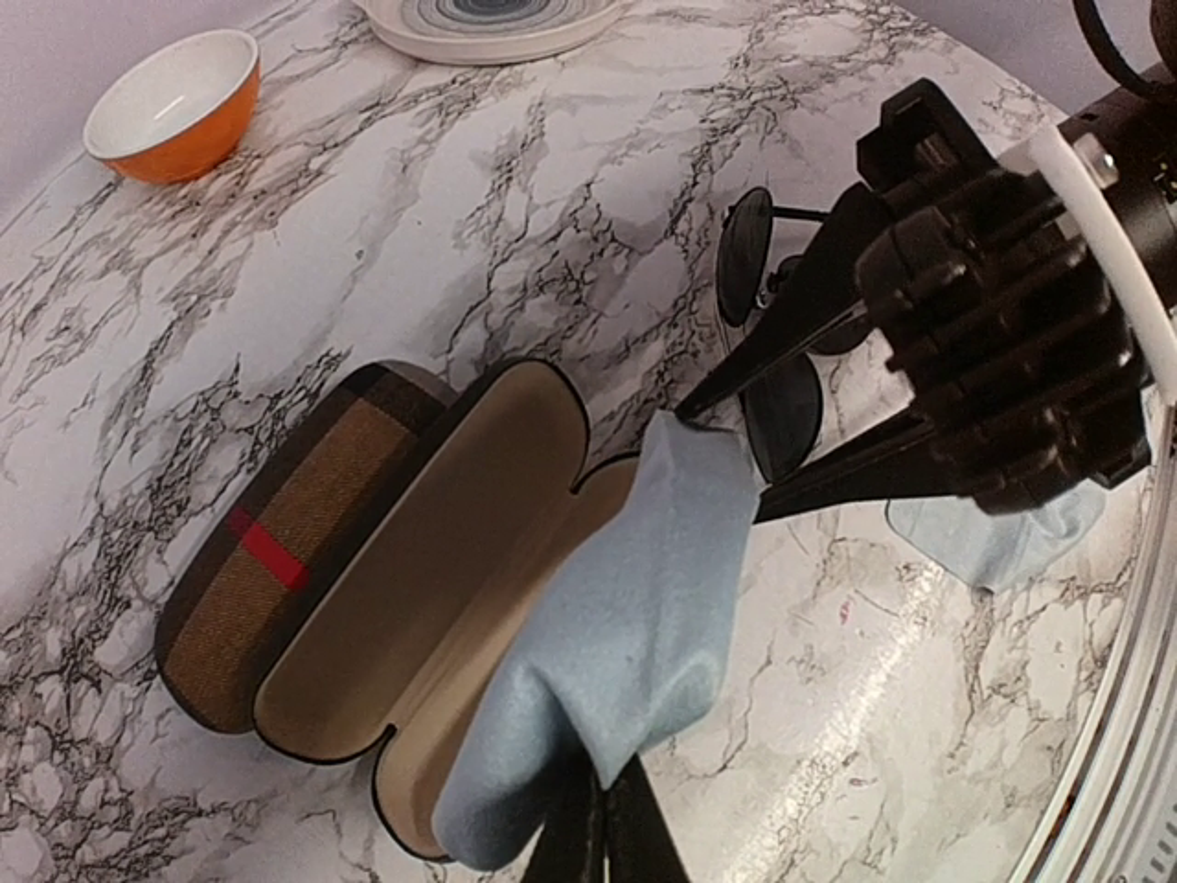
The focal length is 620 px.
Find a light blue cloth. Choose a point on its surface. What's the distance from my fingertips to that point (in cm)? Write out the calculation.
Where the fingertips would meet: pixel (605, 778), depth ≈ 9.3 cm
Light blue cloth: pixel (615, 663), depth ≈ 8.2 cm
Forward = object depth - fingertip depth = 8.2 - 9.3 = -1.1 cm
Right of the fingertips ≈ 0.1 cm
Down from the fingertips ≈ -2.5 cm
Straight-line distance = sqrt(forward^2 + right^2 + down^2) = sqrt((-1.1)^2 + 0.1^2 + (-2.5)^2) = 2.7 cm
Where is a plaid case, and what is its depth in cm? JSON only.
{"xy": [313, 506], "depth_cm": 19.7}
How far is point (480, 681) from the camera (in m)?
0.214
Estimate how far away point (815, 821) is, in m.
0.202
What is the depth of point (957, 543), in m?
0.244
